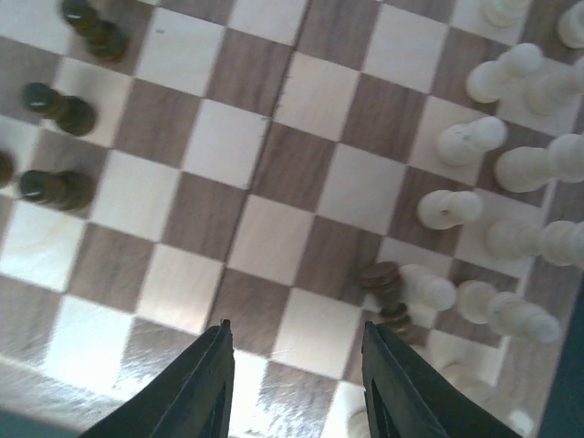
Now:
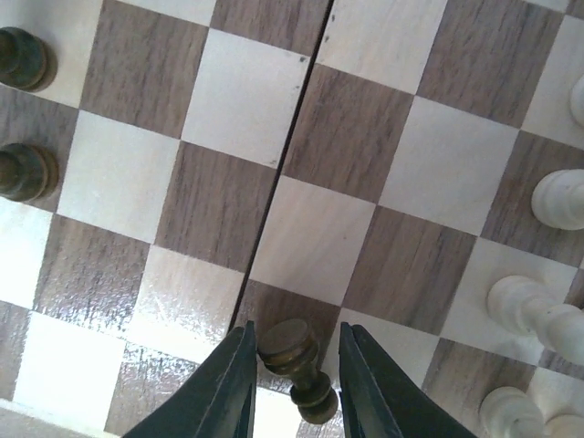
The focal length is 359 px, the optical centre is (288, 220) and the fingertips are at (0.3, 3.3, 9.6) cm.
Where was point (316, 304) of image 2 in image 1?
[275, 285]
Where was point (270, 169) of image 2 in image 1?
[242, 190]
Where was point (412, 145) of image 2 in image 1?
[337, 175]
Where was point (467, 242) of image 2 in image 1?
[377, 239]
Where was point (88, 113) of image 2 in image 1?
[117, 151]
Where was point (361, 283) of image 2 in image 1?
[306, 269]
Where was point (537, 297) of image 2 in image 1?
[428, 278]
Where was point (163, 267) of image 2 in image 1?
[164, 259]
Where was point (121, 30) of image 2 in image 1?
[144, 98]
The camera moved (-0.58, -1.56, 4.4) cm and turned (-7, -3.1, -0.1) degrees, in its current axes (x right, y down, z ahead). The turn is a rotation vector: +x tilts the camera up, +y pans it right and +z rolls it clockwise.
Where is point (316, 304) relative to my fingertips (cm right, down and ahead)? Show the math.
Same point in image 1: (275, 285)
Lens distortion: small
With the camera's turn undone = (275, 285) rotated by (7, 3.1, 0.1) degrees = (294, 240)
Parallax in y = 240 − 304 = -64 px
Pixels from centre = 240 − 220 = 20 px
Depth = (focal length × move down − pixels from centre × move ahead) / parallax = (359 × (-1.56) − 20 × 4.4) / (-64) = (-560.04 − 88) / (-64) = -648.04 / (-64) = 10.1 cm
Right of the camera = (x − centre x) × depth / focal length = (316 − 288) × 10.1 / 359 = 0.8 cm
Down from the camera = (y − centre y) × depth / focal length = (304 − 220) × 10.1 / 359 = 2.4 cm
From the fingertips = (right, down, depth) − fingertips = (0.8, 2.4, 10.1) − (0.3, 3.3, 9.6) = (0.5, -0.9, 0.5) cm
Would the fingertips close on that exact spot? maybe
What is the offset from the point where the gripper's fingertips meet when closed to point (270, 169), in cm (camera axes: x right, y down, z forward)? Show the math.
Same point in image 1: (242, 190)
Lens distortion: small
With the camera's turn undone = (242, 190) rotated by (7, 3.1, 0.1) degrees = (261, 145)
Parallax in y = 145 − 169 = -24 px
Pixels from centre = 145 − 220 = -75 px
Depth = (focal length × move down − pixels from centre × move ahead) / parallax = (359 × (-1.56) − (-75) × 4.4) / (-24) = (-560.04 − (-330)) / (-24) = -230.04 / (-24) = 9.6 cm
Right of the camera = (x − centre x) × depth / focal length = (270 − 288) × 9.6 / 359 = -0.5 cm
Down from the camera = (y − centre y) × depth / focal length = (169 − 220) × 9.6 / 359 = -1.4 cm
From the fingertips = (right, down, depth) − fingertips = (-0.5, -1.4, 9.6) − (0.3, 3.3, 9.6) = (-0.8, -4.7, 0.0) cm
Would the fingertips close on that exact spot? no
